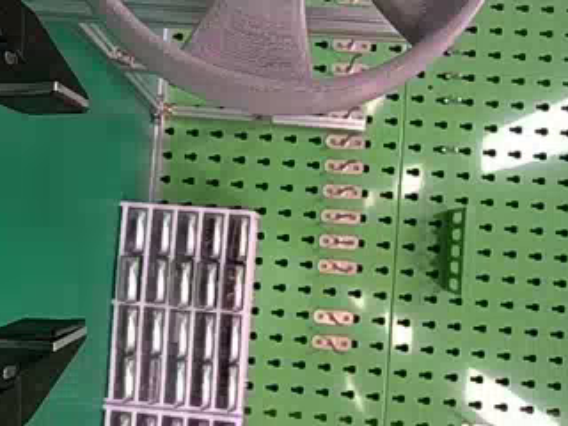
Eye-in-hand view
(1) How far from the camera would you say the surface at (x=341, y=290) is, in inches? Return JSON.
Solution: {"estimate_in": 30.3}
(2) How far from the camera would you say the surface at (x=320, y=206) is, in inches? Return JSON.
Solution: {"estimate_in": 30.5}
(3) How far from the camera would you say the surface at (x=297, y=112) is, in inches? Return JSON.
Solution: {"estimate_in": 9.1}
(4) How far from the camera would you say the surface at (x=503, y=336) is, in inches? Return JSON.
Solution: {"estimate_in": 30.6}
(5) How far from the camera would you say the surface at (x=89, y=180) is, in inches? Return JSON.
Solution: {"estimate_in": 19.9}
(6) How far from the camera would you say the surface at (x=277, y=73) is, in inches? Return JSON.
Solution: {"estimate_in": 9.8}
